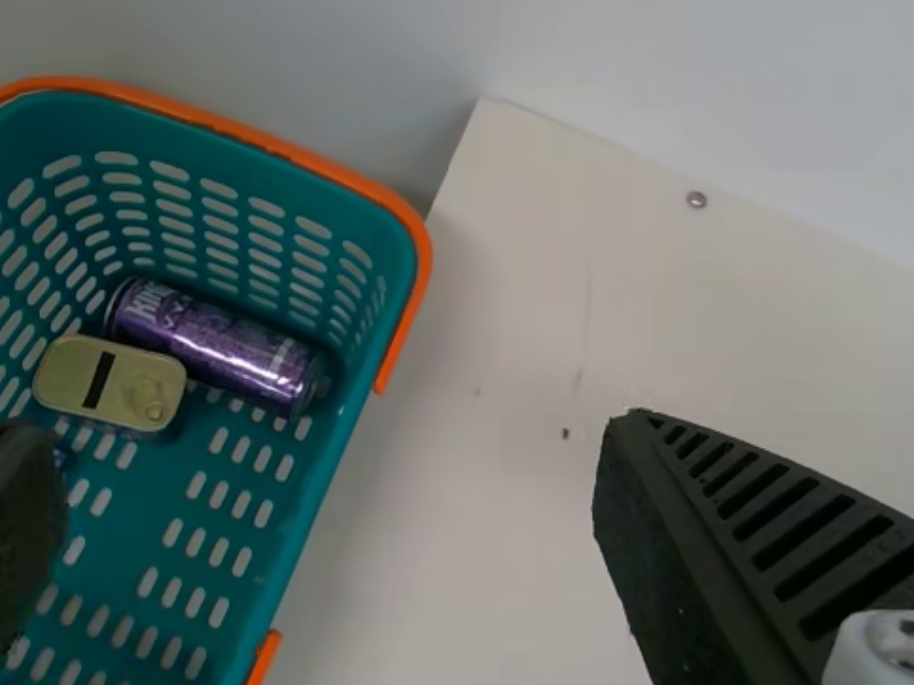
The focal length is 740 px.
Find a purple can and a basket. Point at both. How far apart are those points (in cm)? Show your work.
Purple can: at (231, 352), depth ≈ 52.2 cm
Basket: at (67, 188), depth ≈ 47.6 cm
Difference across the image ≈ 14.4 cm
Depth difference = 52.2 − 47.6 = 4.6 cm
Distance = √(difference across the image² + depth difference²) = √(14.4² + 4.6²) = 15.1 cm
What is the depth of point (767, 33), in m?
0.413
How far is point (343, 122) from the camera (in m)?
0.603
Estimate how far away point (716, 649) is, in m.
0.076
